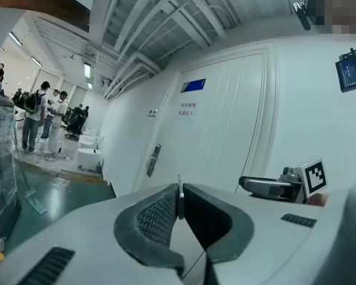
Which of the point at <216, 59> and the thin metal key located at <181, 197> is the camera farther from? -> point at <216, 59>
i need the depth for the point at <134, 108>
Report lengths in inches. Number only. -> 79.7
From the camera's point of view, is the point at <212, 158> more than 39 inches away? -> Nope
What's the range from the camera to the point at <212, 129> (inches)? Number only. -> 28.5
